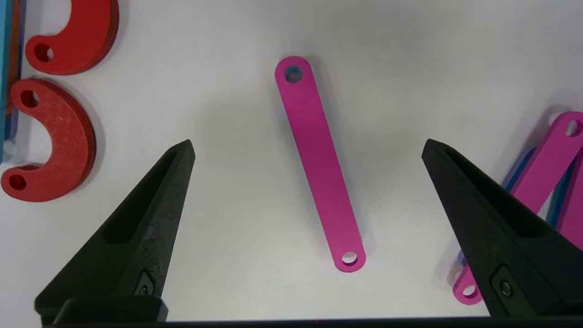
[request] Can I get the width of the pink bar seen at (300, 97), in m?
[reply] 0.019 m
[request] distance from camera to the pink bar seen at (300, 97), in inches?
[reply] 6.2 in
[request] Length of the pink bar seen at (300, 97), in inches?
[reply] 5.1 in
